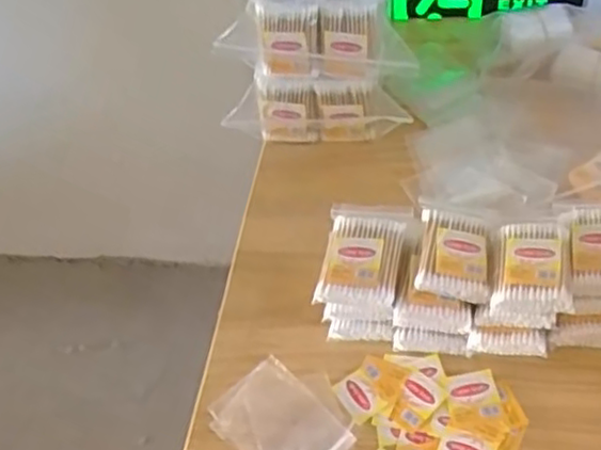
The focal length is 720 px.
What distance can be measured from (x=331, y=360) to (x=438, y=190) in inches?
7.56

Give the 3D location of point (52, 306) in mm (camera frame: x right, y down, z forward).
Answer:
(-432, 143, 1296)

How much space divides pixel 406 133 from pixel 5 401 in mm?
850

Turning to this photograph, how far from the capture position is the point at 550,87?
0.694 metres

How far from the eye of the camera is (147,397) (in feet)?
3.628

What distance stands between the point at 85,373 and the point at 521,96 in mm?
823

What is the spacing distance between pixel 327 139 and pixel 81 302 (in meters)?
0.711

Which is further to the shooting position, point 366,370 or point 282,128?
point 282,128

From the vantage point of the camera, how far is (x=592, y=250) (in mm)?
523

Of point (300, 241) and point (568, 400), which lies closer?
point (568, 400)

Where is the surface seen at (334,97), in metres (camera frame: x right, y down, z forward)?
(0.033, -0.123, 0.691)

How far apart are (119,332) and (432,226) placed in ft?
2.585

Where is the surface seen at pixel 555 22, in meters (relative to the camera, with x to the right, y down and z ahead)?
(0.266, -0.211, 0.734)

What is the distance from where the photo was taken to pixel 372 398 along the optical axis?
547 mm

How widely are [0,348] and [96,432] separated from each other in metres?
0.301

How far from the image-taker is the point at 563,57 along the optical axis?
712 millimetres

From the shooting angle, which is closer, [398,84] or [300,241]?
[300,241]

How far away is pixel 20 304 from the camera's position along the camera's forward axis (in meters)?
1.322

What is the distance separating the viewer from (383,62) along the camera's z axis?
2.147 ft

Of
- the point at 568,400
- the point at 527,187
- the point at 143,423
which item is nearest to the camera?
the point at 568,400

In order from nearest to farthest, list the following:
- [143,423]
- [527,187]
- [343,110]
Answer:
[527,187], [343,110], [143,423]

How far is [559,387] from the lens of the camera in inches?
20.73

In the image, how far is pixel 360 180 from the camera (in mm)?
683
